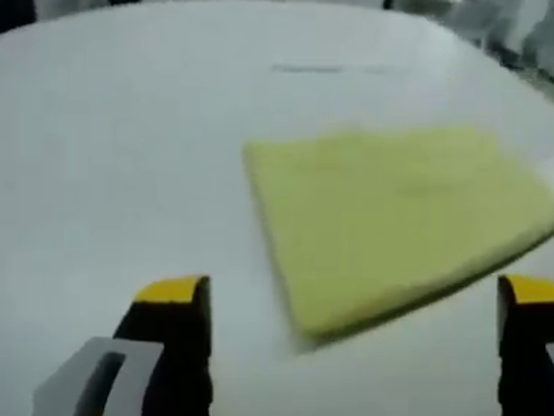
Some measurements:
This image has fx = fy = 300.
Can you tell how far the spot at pixel x=481, y=119 is from the camera? Give it in cm. Roughly is fine.
42
Can you tell how far the spot at pixel x=236, y=203 is from the camera? Give it in cm. Roughly is fine.
28
Can you tell how far the spot at pixel x=129, y=218 is from the camera? Give it in cm. Roughly is fine.
26
Can you tell how far the spot at pixel x=550, y=93 is from the camera? Give it in cm. Roughly is fine.
257
Can you tell how far the spot at pixel x=266, y=166 is from the camera? Give it in cm. Roughly is fine.
32
Can you tell how far the spot at pixel x=491, y=90 is from the camera? Give it in cm. Roughly is fine.
52
what is distance between the spot at pixel x=236, y=203 and the spot at pixel x=481, y=119
Give it in cm. Roughly is fine.
43
